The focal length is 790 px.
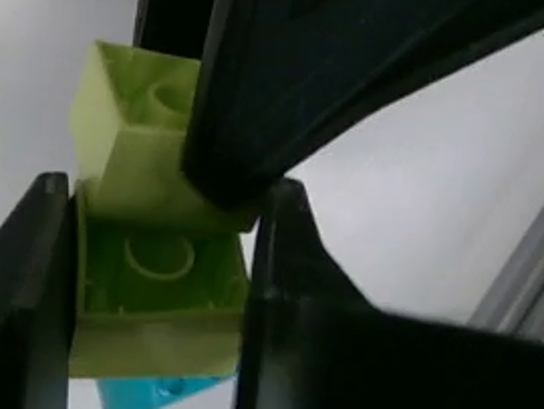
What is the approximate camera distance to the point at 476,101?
1.448 feet

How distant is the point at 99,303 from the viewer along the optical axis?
0.131 metres

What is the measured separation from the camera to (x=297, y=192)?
0.134 metres

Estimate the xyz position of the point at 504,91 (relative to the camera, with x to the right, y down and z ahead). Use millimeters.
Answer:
(127, -63, 450)

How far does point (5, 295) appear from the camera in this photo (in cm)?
8.9

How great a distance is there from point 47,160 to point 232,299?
25.6cm

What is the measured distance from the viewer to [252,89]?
0.403ft

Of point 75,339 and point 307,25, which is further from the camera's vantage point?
point 307,25

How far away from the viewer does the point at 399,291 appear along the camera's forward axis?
419mm

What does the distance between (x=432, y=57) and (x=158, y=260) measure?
56 mm

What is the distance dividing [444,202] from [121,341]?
32.2cm

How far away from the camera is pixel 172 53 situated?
0.156 meters

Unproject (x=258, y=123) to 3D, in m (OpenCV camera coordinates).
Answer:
(-0.002, -0.013, 0.127)

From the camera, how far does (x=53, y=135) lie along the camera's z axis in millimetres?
331

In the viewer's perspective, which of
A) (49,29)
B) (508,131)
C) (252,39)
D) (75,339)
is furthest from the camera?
(508,131)

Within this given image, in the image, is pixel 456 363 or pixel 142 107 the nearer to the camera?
pixel 456 363

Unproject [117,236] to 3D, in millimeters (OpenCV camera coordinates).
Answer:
(-26, 5, 135)

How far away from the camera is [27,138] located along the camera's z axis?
0.325 metres

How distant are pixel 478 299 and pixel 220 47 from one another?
0.352 metres

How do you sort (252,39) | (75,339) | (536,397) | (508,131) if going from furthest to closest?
1. (508,131)
2. (252,39)
3. (75,339)
4. (536,397)

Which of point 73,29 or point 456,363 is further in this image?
point 73,29

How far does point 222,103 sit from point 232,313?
44mm
